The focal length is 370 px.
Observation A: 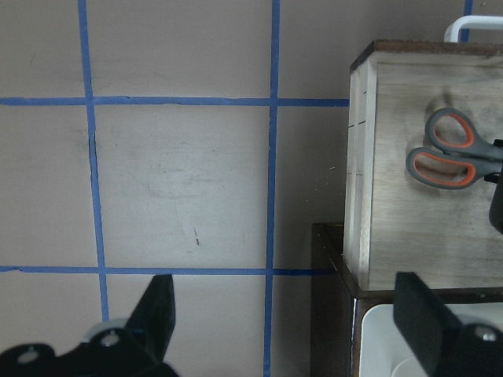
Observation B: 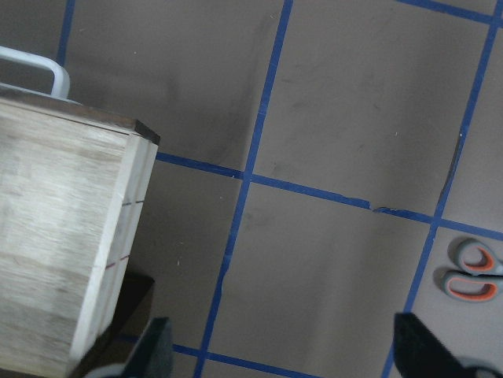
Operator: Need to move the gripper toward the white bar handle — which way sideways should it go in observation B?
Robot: Left.
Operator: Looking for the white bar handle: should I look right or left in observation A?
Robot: Right.
